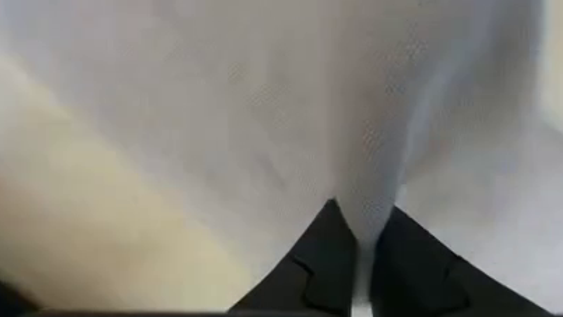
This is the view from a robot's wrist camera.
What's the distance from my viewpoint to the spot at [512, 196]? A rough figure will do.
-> 6 inches.
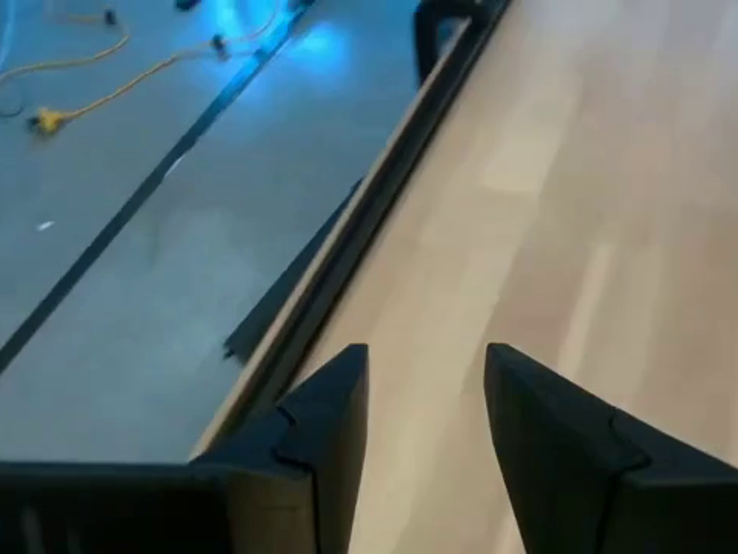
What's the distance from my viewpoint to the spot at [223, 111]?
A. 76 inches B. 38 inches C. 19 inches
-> A. 76 inches
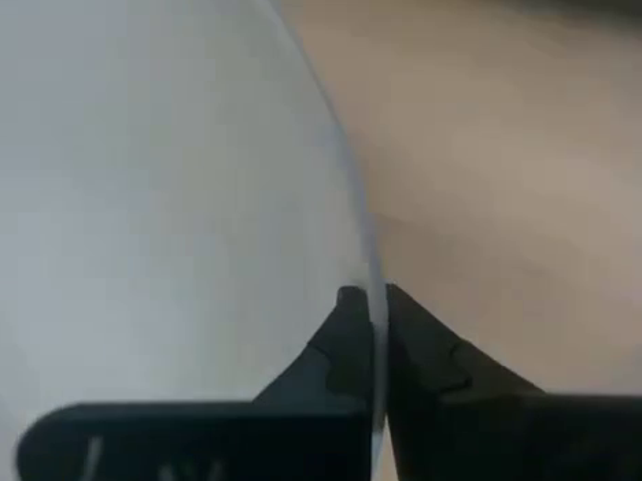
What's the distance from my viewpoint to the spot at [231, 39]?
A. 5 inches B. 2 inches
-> A. 5 inches
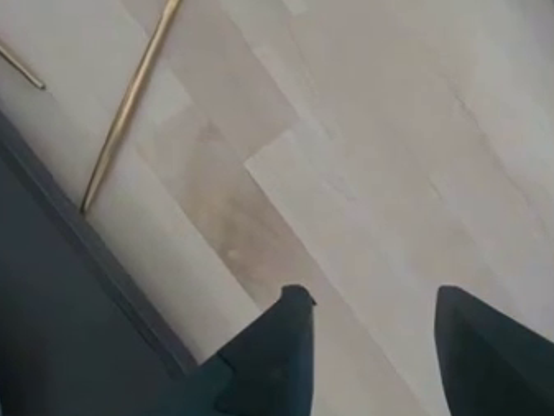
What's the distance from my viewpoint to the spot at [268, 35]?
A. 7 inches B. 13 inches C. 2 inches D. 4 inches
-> B. 13 inches
